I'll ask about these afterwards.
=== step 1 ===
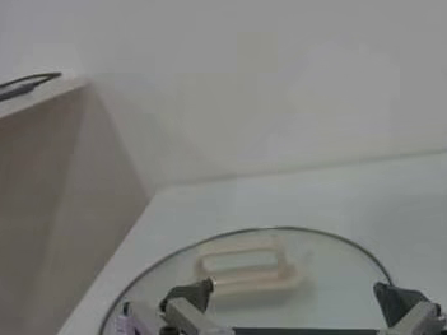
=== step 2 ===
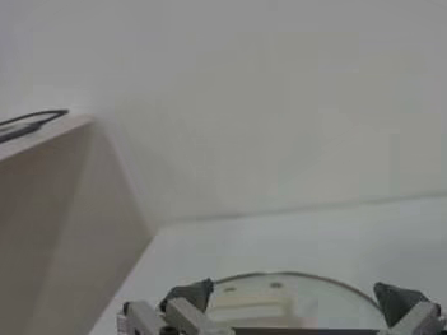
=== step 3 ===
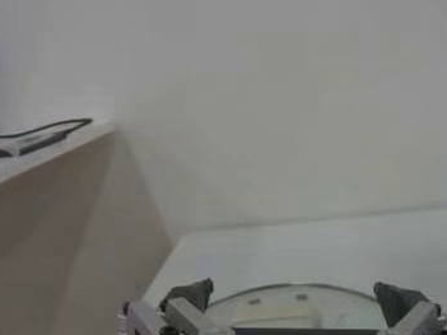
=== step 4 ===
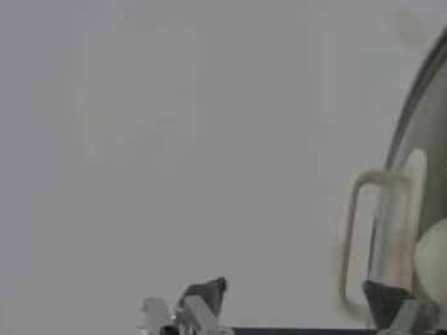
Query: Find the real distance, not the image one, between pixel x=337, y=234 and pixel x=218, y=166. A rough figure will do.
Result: 0.19 metres
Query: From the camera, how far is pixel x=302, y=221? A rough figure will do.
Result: 0.56 metres
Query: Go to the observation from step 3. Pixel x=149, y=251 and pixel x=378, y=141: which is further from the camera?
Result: Pixel x=149, y=251
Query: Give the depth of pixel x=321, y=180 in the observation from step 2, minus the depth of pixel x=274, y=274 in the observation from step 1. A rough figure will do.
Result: 0.31 metres
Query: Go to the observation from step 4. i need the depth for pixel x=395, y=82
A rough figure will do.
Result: 0.56 metres
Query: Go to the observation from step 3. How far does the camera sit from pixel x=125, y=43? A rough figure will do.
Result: 0.67 metres
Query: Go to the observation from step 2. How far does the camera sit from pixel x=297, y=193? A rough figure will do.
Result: 0.69 metres
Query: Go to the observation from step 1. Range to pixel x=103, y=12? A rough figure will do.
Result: 0.67 metres
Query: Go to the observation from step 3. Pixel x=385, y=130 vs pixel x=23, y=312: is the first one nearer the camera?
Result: Yes
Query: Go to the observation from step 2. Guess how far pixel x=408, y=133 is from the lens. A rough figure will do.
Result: 0.64 metres
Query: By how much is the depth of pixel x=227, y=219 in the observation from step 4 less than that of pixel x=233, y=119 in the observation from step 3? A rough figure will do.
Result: 0.10 metres
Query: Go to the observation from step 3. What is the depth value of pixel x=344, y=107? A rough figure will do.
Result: 0.63 metres
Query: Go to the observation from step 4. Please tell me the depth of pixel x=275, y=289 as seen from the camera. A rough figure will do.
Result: 0.55 metres
